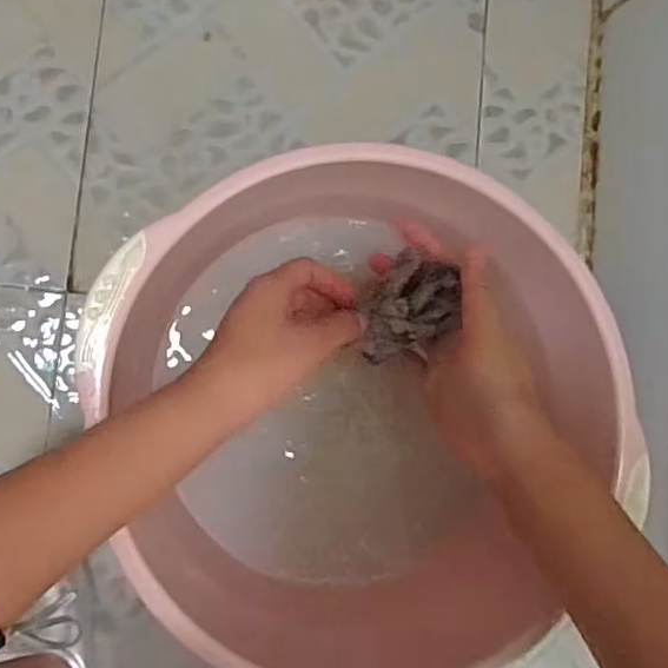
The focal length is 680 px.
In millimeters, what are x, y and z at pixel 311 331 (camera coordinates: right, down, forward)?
(-14, -4, 368)

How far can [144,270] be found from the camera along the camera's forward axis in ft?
1.166

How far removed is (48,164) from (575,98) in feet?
1.357

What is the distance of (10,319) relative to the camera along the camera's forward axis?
1.494ft

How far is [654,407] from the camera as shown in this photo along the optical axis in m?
0.475

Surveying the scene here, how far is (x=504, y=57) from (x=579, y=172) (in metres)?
0.110

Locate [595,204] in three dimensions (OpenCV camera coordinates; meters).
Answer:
(0.202, -0.106, 0.543)

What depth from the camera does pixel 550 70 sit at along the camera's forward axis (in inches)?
21.29

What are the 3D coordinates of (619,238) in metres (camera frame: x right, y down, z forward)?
(0.208, -0.075, 0.517)

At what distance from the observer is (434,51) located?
52.1cm

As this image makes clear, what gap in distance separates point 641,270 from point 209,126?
0.326m

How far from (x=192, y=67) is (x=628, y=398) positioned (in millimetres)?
368

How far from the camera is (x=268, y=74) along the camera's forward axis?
491 millimetres

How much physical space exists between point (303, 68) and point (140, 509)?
34.5 cm

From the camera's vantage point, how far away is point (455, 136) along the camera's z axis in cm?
52.6

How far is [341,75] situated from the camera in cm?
50.3

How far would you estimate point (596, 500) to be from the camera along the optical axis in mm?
359

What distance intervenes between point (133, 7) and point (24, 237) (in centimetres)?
18.9
